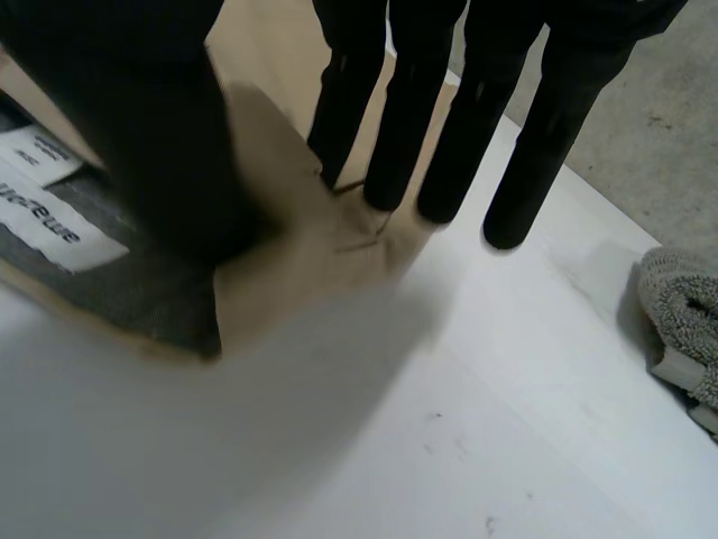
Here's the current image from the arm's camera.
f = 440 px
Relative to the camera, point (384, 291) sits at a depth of 17.9 cm.
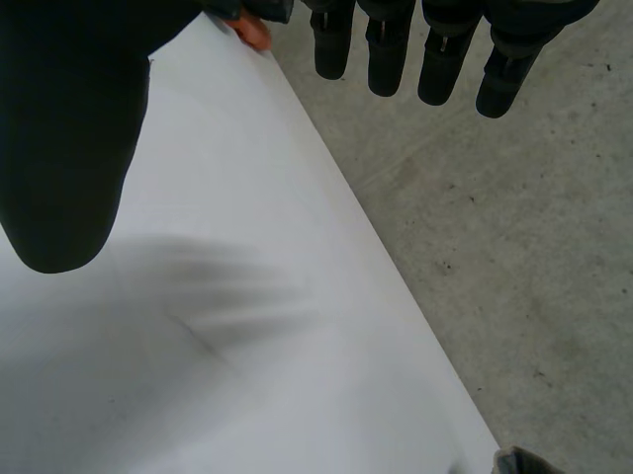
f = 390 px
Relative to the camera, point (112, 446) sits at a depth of 15.2 cm.
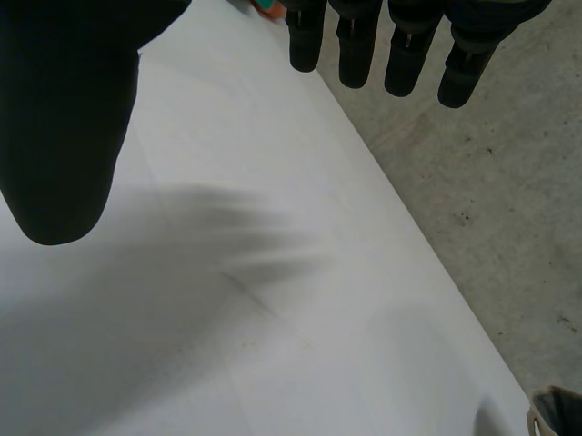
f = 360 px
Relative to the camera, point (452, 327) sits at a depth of 47.0 cm.
